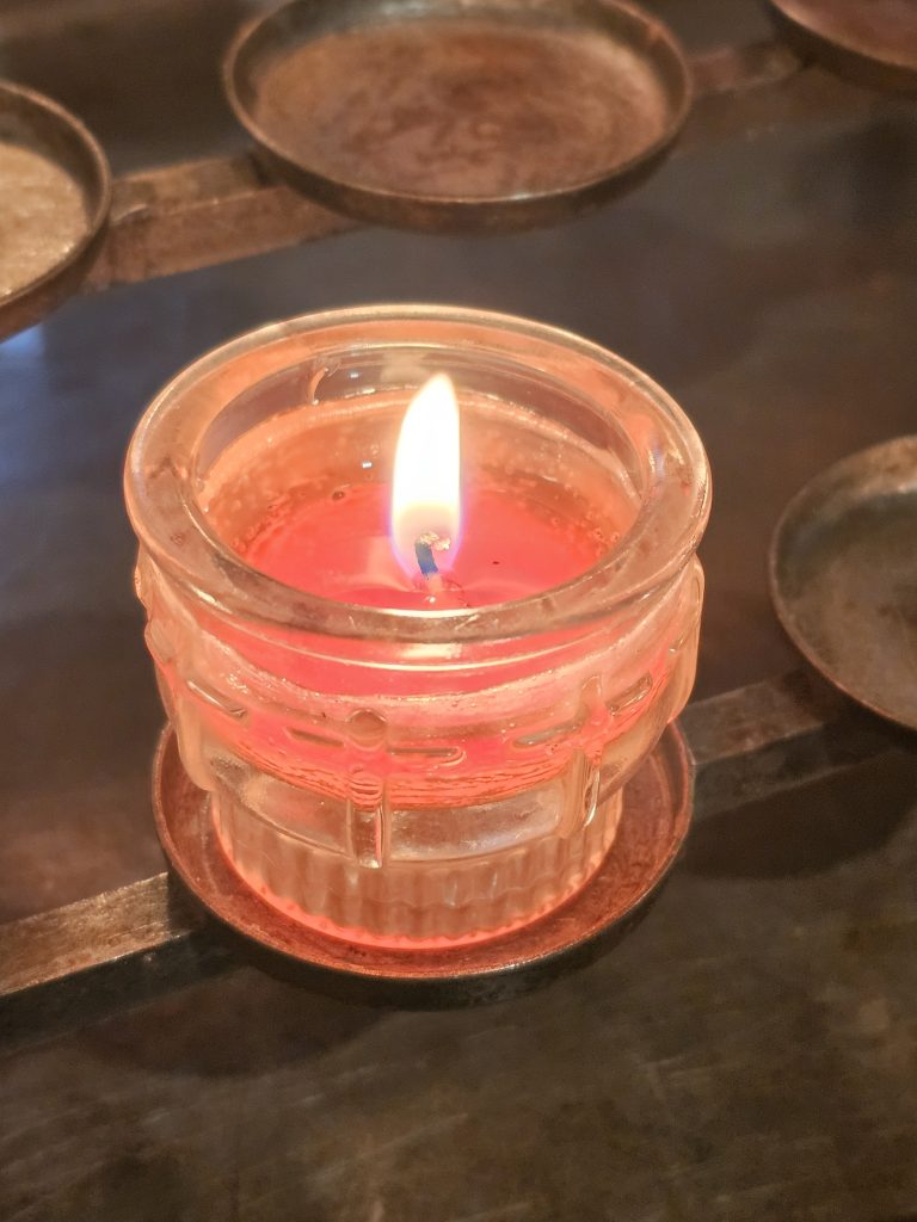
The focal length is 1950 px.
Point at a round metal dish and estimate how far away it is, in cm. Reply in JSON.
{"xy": [454, 966], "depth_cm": 22.5}
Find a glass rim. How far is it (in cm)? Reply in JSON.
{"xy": [418, 625], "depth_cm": 19.2}
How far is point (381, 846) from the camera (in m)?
0.21
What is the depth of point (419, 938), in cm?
23.0
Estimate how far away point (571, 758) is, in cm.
21.2
